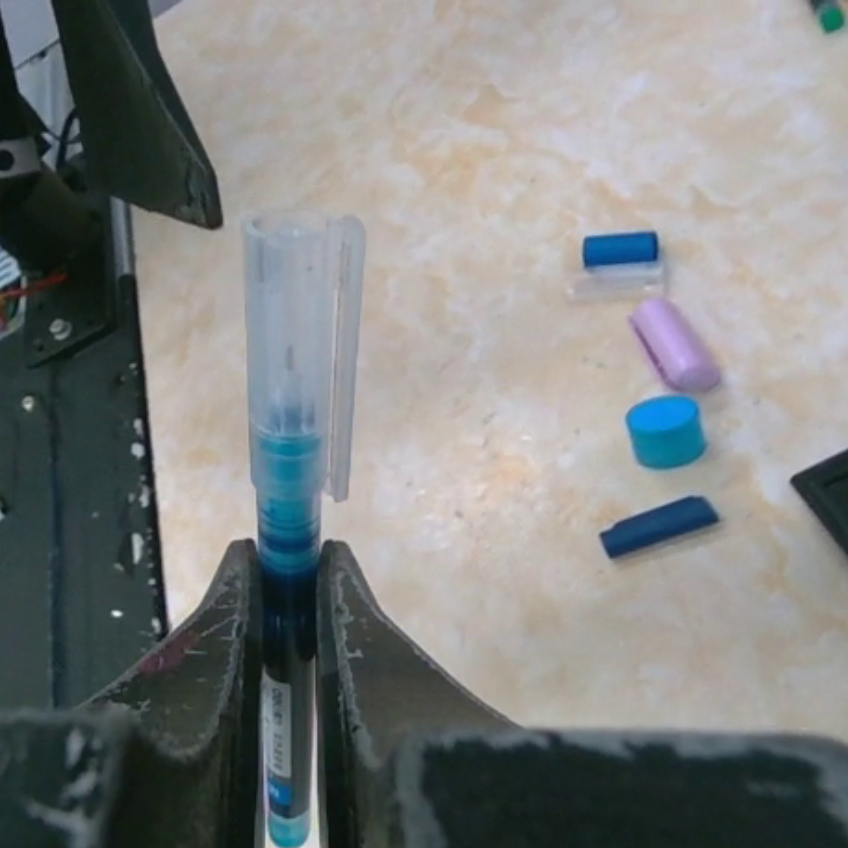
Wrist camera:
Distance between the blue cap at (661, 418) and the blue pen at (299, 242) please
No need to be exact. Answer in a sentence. The distance separating the blue cap at (661, 418) and the blue pen at (299, 242) is roughly 24 centimeters.
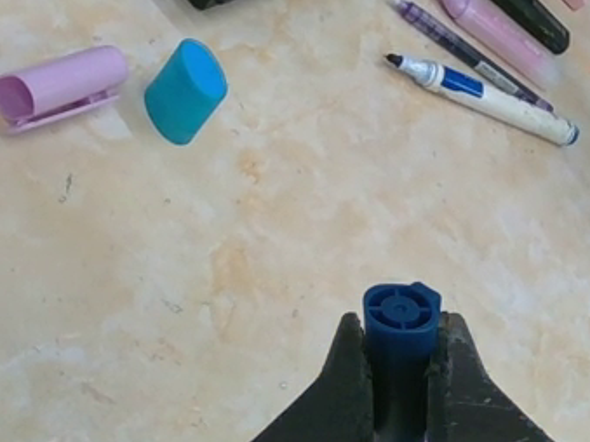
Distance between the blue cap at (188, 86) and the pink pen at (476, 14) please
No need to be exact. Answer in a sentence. The distance separating the blue cap at (188, 86) and the pink pen at (476, 14) is roughly 23 centimeters.
